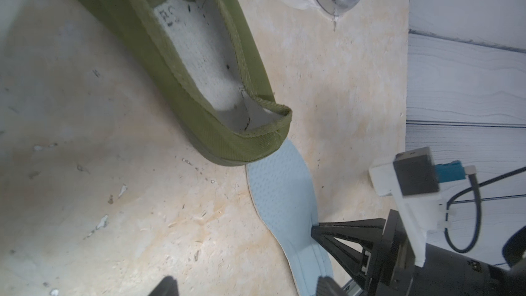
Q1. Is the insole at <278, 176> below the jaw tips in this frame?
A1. no

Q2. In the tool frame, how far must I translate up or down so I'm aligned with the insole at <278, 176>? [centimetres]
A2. down: 3.0 cm

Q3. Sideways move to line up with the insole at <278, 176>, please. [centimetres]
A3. right: 4.3 cm

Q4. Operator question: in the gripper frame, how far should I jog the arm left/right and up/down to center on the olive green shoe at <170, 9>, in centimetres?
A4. left: 5.2 cm, then up: 11.4 cm

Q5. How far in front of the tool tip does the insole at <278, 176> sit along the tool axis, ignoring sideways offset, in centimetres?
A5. 14.3 cm

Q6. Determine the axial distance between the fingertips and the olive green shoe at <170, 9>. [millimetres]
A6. 125 mm

